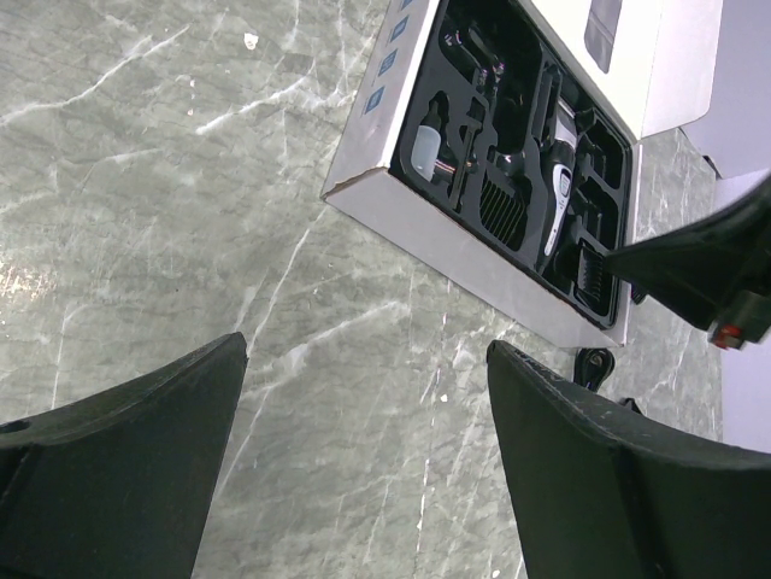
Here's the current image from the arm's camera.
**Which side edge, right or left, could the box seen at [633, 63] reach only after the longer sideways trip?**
Left

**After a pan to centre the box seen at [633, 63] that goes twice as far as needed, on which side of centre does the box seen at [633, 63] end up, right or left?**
Left

